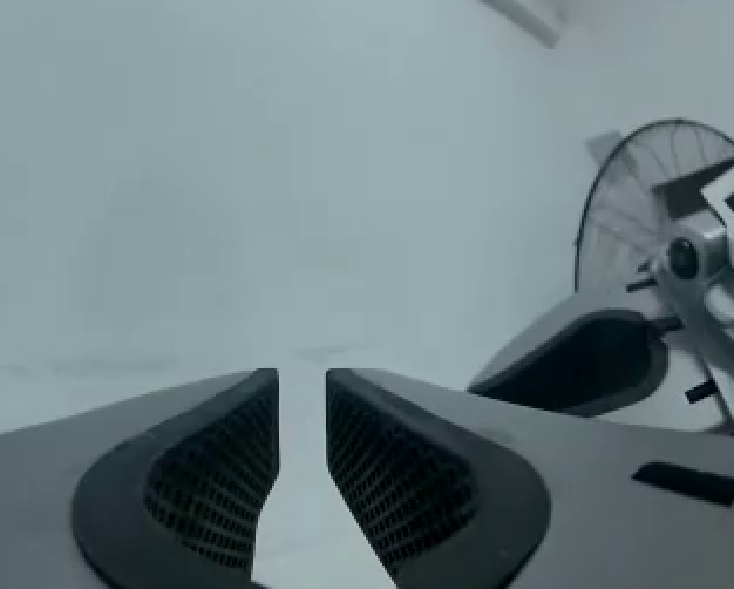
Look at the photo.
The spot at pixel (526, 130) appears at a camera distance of 1.013m.
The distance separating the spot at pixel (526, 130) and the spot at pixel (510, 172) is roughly 0.238m.
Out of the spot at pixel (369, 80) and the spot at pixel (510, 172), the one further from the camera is the spot at pixel (510, 172).
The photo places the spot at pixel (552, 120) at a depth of 1.154m.
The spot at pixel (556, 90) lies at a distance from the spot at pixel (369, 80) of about 1.069m.
